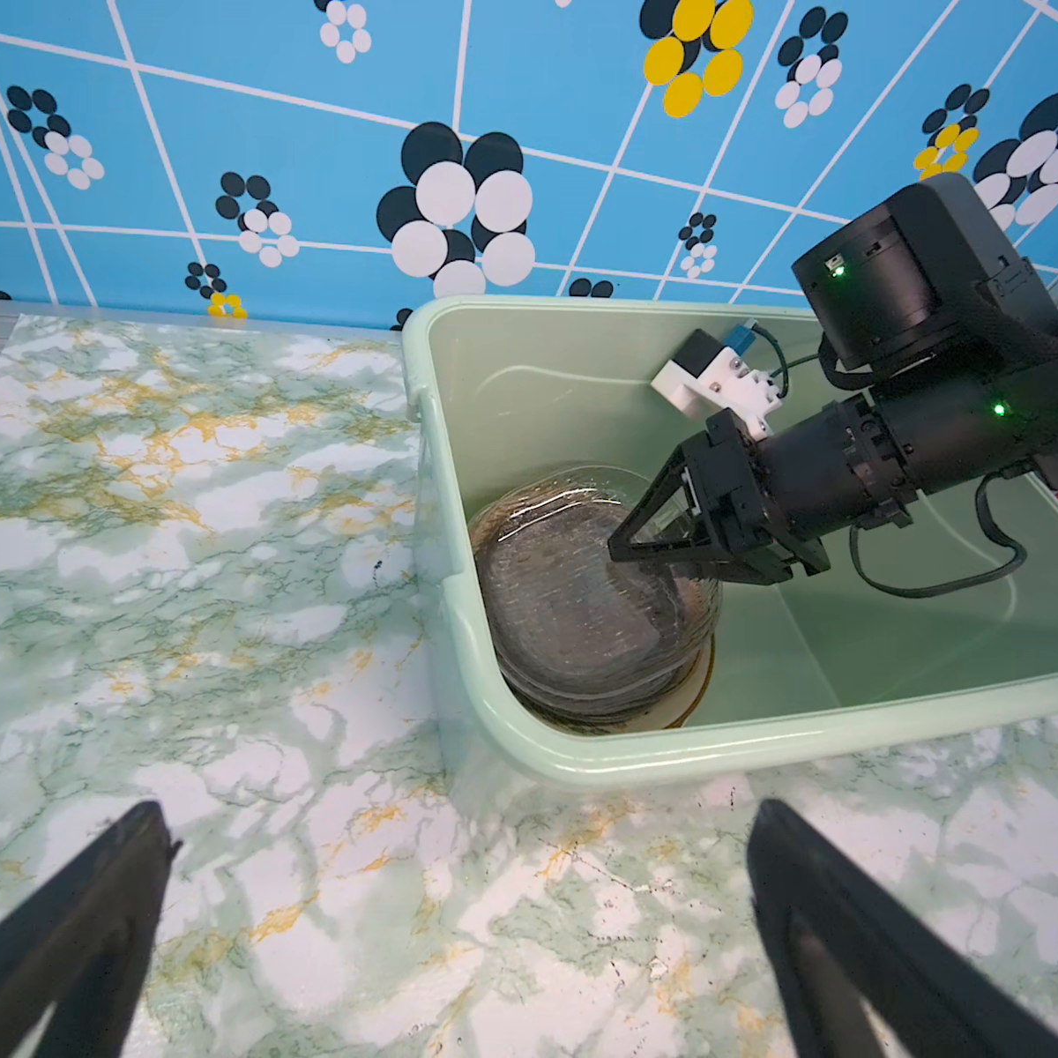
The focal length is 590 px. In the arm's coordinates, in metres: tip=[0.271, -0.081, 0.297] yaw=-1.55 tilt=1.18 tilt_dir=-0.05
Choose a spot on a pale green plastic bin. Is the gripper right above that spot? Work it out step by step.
Pale green plastic bin: at (856, 728)
Spot straight below the gripper: (351, 974)
Gap right in the image ≈ 0.174 m
Gap up in the image ≈ 0.059 m
Image right, in the arm's axes = (cos(yaw), sin(yaw)) = (cos(-1.55), sin(-1.55)) = (0.021, -1.000)
Image up, in the arm's axes = (-sin(yaw), cos(yaw)) = (1.000, 0.021)
Move = gap right × image right + gap up × image up = 0.174 × (0.021, -1.000) + 0.059 × (1.000, 0.021) = (0.063, -0.173) m
New position = tip + move = (0.271, -0.081) + (0.063, -0.173) = (0.334, -0.254) m
Distance to move = √(0.063² + (-0.173)²) = 0.184 m
Lined up (within 0.02 m)? 0.184 ≥ 0.02, so no
